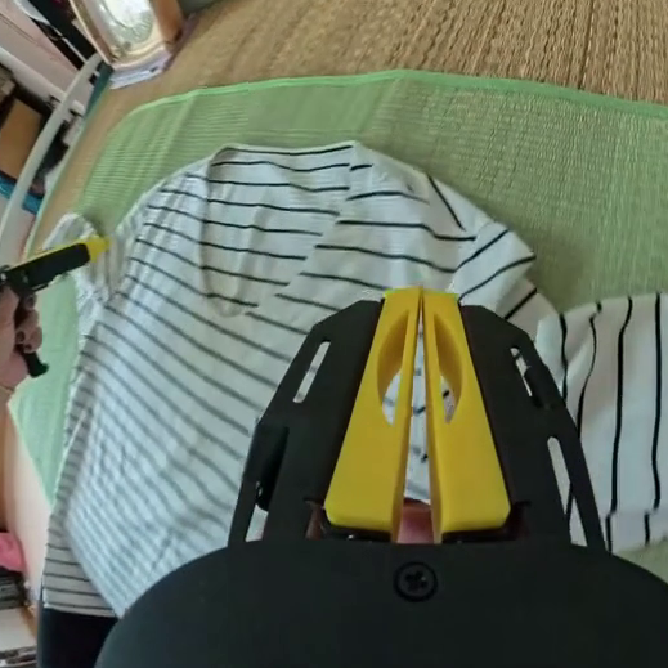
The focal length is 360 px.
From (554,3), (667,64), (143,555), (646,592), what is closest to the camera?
(646,592)

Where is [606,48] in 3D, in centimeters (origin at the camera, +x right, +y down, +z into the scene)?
(24.0, -26.6, 20.1)

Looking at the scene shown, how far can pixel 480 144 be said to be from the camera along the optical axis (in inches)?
9.93

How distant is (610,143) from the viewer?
19.7 centimetres

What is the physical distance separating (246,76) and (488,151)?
0.384 metres

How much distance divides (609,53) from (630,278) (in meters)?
0.230

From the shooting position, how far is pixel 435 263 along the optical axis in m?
0.251

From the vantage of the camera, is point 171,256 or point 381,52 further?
point 171,256

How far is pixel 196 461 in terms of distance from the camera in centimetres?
33.9

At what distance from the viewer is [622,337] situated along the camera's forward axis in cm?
18.2

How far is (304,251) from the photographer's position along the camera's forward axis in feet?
1.021

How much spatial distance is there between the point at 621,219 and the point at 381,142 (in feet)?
0.707

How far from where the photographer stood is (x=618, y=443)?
0.174m

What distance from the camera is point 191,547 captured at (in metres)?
0.331

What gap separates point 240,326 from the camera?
336mm

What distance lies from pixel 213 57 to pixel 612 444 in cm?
74.8

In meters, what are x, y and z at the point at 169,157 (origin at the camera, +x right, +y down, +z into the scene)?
(-0.256, -0.251, 0.478)

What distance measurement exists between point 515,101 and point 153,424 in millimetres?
485

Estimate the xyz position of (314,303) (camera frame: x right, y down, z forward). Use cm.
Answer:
(-1.6, -2.5, 29.6)

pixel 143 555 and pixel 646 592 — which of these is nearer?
pixel 646 592

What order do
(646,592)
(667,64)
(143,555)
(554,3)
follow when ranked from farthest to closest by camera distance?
1. (143,555)
2. (554,3)
3. (667,64)
4. (646,592)

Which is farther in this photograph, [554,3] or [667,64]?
[554,3]

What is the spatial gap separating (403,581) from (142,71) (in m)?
0.984
